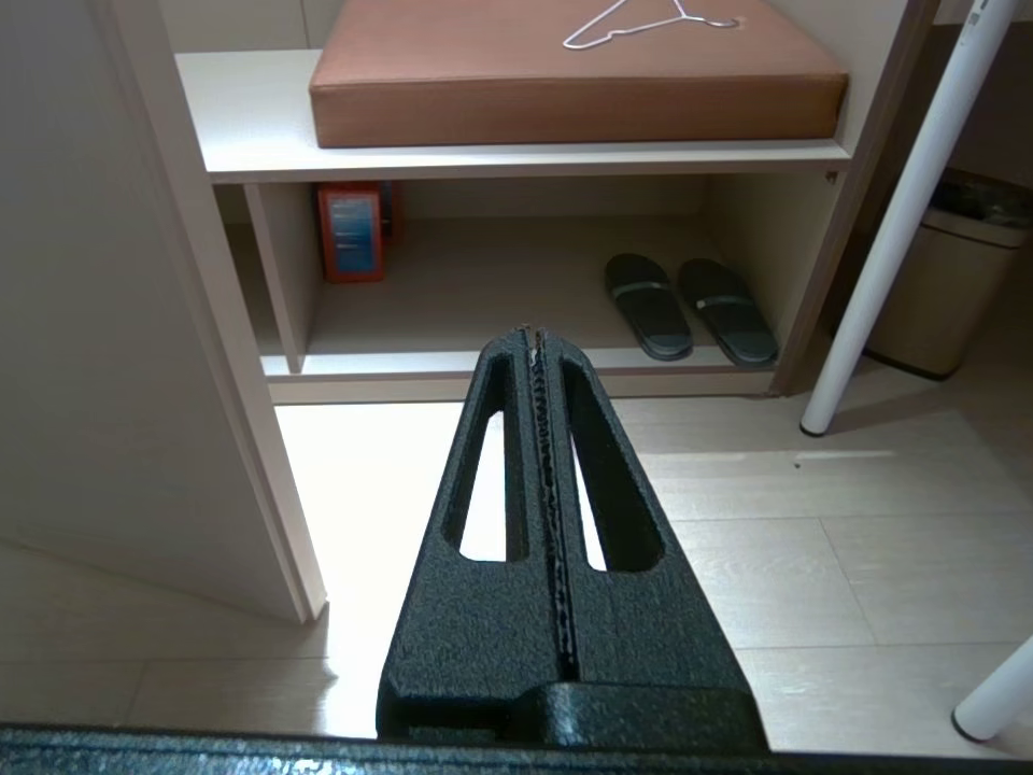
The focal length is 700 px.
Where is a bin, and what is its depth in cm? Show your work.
Position in the image: (984, 213)
Edge pixels: (914, 372), (1000, 181)
Size in pixels = √((1000 - 914)² + (372 - 181)²) = 209 px
True size ≈ 31.4 cm
Depth = focal length × true size / size in pixels = 700 × 31.4 / 209 = 105.2 cm
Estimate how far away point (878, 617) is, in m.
0.832
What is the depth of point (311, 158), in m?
0.922
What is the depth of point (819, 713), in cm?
75.6
